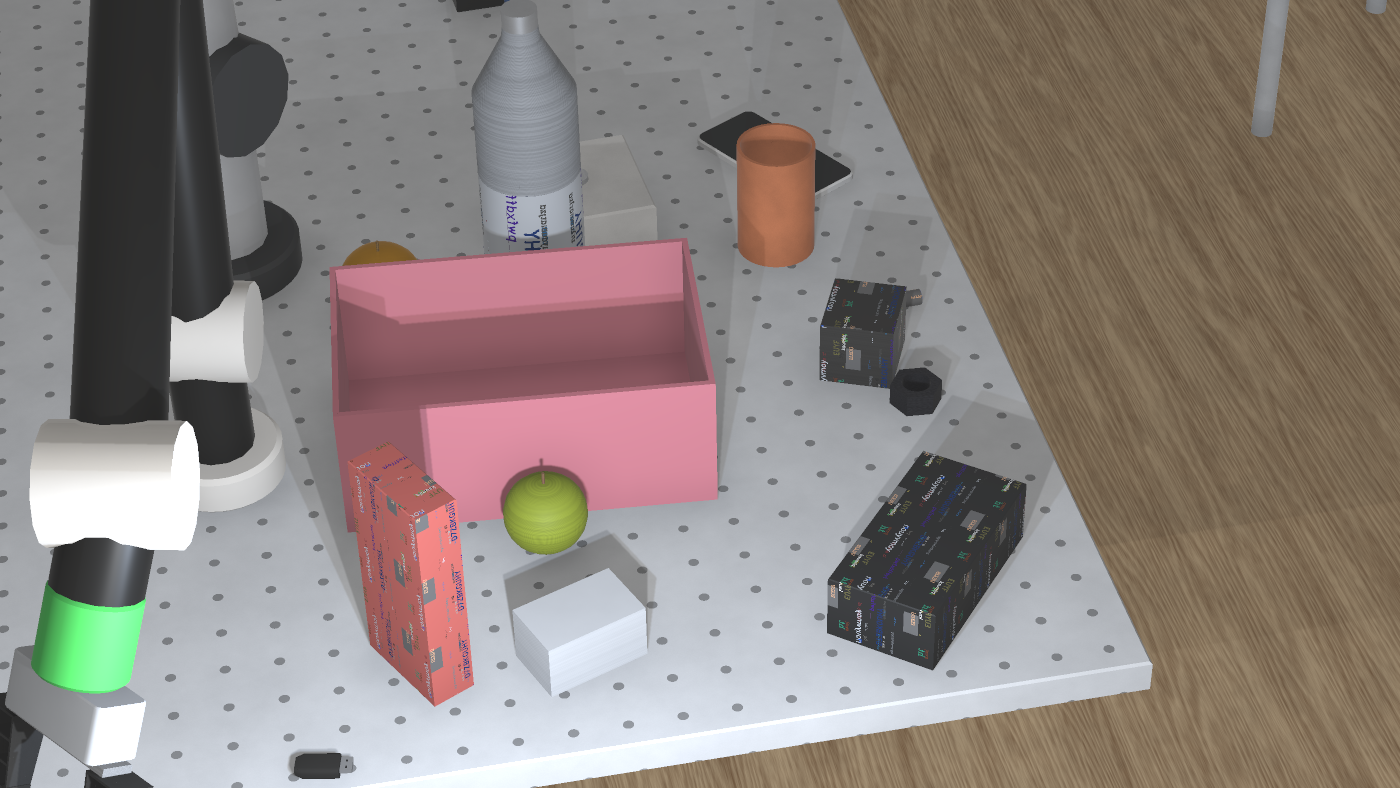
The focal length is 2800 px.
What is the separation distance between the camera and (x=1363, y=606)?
3.040 metres

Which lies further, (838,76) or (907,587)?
(838,76)

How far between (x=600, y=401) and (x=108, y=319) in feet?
1.716

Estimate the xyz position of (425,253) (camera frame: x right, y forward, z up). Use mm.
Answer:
(-250, 2549, 128)

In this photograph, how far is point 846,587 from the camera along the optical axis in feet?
6.913

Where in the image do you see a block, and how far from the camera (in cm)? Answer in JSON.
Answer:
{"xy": [580, 632], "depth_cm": 208.4}

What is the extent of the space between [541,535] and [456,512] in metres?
0.195

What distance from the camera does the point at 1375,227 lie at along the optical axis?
3595mm

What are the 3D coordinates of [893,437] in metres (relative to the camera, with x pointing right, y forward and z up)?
(0.161, 2.331, -0.036)

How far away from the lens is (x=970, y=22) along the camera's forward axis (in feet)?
13.147

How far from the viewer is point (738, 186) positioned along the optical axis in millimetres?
2499

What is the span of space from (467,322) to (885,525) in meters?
0.436

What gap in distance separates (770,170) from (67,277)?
64.5 centimetres

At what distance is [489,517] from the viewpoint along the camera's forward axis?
7.404ft

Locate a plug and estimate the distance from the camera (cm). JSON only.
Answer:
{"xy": [322, 765], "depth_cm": 203.3}

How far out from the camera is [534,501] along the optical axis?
218.6 cm

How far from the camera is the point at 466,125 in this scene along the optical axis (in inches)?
106.86

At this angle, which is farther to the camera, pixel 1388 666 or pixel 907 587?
pixel 1388 666
